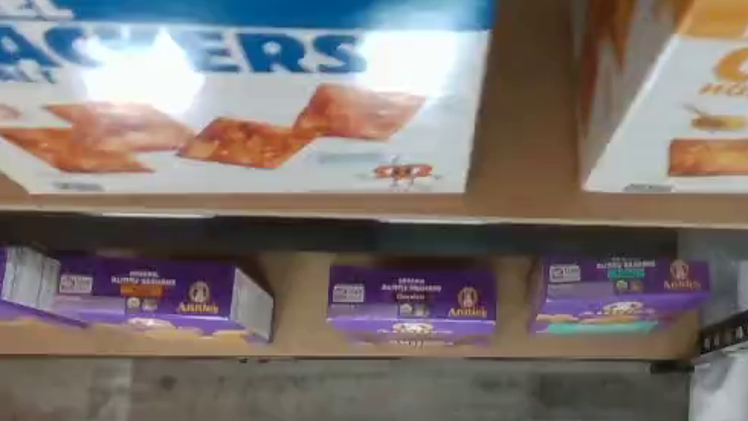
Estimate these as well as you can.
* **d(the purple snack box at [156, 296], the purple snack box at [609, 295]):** 14 inches
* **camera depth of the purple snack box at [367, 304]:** 29 inches
